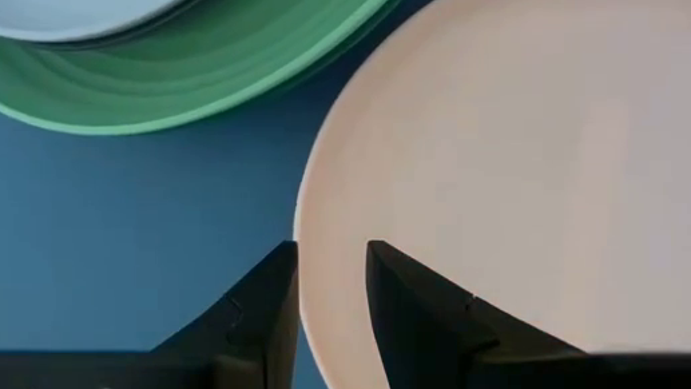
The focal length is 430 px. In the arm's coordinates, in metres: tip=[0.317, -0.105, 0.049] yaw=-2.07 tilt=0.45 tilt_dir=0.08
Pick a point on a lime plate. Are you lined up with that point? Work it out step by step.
Lime plate: at (145, 86)
Spot straight below the gripper: (353, 247)
Gap right in the image ≈ -0.075 m
Gap up in the image ≈ 0.059 m
Image right, in the arm's axes = (cos(yaw), sin(yaw)) = (cos(-2.07), sin(-2.07)) = (-0.479, -0.878)
Image up, in the arm's axes = (-sin(yaw), cos(yaw)) = (0.878, -0.479)
Move = gap right × image right + gap up × image up = -0.075 × (-0.479, -0.878) + 0.059 × (0.878, -0.479) = (0.088, 0.038) m
Target = tip + move = (0.317, -0.105) + (0.088, 0.038) = (0.405, -0.067) m
Length of the move = √(0.088² + 0.038²) = 0.096 m
Lined up (within 0.02 m)? 0.096 ≥ 0.02, so no
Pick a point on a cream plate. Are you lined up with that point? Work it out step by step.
Cream plate: at (513, 149)
Spot straight below the gripper: (353, 247)
Gap right in the image ≈ 0.055 m
Gap up in the image ≈ 0.035 m
Image right, in the arm's axes = (cos(yaw), sin(yaw)) = (cos(-2.07), sin(-2.07)) = (-0.479, -0.878)
Image up, in the arm's axes = (-sin(yaw), cos(yaw)) = (0.878, -0.479)
Move = gap right × image right + gap up × image up = 0.055 × (-0.479, -0.878) + 0.035 × (0.878, -0.479) = (0.004, -0.065) m
Target = tip + move = (0.317, -0.105) + (0.004, -0.065) = (0.321, -0.170) m
Length of the move = √(0.004² + (-0.065)²) = 0.065 m
Lined up (within 0.02 m)? 0.065 ≥ 0.02, so no
